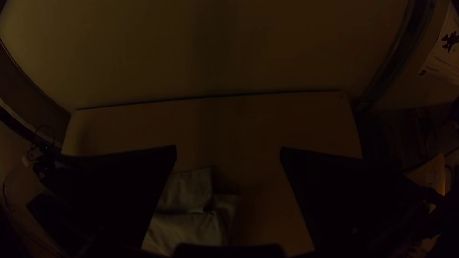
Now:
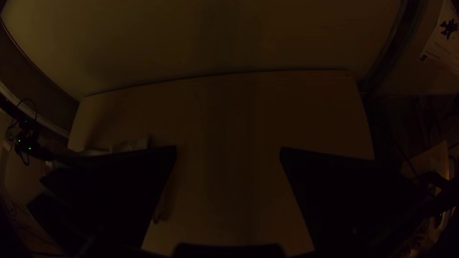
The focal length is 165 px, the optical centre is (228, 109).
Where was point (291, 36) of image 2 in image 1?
[281, 58]
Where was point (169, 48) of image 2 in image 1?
[152, 70]
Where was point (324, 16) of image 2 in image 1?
[319, 37]
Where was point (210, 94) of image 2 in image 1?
[195, 119]
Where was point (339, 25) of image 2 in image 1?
[334, 45]
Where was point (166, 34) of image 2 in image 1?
[149, 56]
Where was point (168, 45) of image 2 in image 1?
[152, 67]
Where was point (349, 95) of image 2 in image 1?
[343, 119]
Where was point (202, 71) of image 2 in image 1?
[188, 93]
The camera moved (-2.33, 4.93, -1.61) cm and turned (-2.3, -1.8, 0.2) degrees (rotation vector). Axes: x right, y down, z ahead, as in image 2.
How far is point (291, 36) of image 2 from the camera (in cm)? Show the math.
Same point in image 1: (281, 58)
Lens distortion: too large to triangulate
Depth ≈ 34.6 cm
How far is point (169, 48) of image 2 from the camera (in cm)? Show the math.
Same point in image 1: (152, 70)
Lens distortion: too large to triangulate
Depth ≈ 40.6 cm
